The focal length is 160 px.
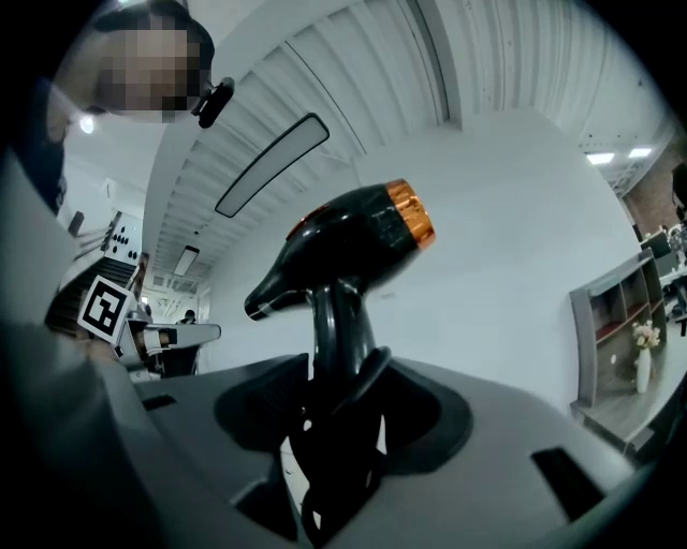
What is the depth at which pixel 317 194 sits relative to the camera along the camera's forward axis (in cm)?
146.9

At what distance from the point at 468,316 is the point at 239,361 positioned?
2037 mm

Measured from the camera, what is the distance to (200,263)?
8.150ft

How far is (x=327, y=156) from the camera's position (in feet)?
4.216

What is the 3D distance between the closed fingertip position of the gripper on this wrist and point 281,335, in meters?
1.304

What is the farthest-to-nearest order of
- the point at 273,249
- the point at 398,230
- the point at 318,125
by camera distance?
the point at 273,249, the point at 318,125, the point at 398,230

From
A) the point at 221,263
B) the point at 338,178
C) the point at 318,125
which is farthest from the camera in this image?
the point at 221,263

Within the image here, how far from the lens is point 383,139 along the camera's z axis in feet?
3.965

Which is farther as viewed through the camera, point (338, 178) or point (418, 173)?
point (338, 178)

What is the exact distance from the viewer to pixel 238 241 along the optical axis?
2.130 meters

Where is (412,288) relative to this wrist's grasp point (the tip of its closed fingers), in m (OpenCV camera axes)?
(0.374, 0.032, 0.731)

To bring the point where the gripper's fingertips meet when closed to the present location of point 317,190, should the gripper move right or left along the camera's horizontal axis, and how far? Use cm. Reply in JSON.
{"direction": "left", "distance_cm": 26.6}

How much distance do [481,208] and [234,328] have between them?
8.130 ft

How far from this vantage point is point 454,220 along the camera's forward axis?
0.804 metres

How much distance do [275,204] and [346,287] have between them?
1.967m

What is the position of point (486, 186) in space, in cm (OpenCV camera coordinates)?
(87.3, -53.8, 73.5)

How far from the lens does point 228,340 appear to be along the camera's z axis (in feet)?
5.446

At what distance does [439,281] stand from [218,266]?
311.0 centimetres

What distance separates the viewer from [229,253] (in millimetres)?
2229

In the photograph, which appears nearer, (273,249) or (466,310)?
(466,310)

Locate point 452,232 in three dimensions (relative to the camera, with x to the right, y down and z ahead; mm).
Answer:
(602, -231, 798)

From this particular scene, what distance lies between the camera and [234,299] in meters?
1.770

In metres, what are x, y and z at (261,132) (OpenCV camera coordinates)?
(-0.674, -1.142, 0.978)

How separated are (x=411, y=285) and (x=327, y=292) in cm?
83.3

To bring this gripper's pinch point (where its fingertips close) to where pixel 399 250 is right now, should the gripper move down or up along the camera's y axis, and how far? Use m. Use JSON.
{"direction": "up", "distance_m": 0.067}

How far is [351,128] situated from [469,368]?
1.827 m

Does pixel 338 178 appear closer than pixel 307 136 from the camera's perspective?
No
